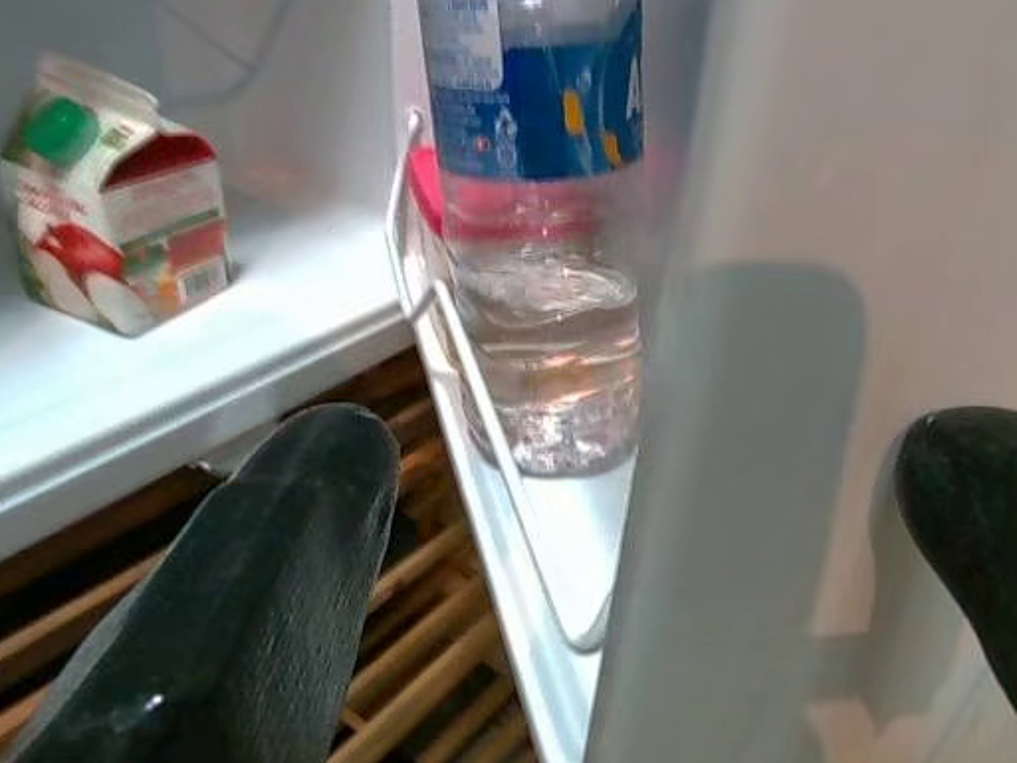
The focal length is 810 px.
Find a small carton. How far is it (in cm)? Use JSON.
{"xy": [115, 197], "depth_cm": 35.9}
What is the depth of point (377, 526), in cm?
9.5
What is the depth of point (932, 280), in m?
0.096
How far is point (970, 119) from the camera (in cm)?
8.9
